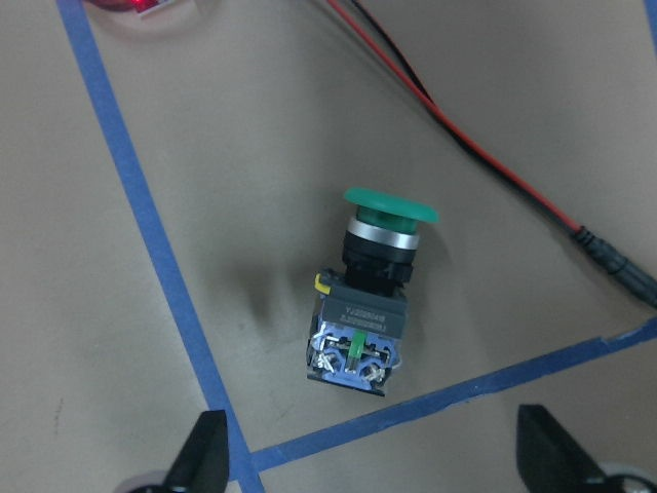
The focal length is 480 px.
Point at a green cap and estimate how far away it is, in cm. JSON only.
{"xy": [386, 211], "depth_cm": 17.7}
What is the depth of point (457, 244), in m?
0.215
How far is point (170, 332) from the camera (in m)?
0.212
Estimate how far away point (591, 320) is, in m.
0.221
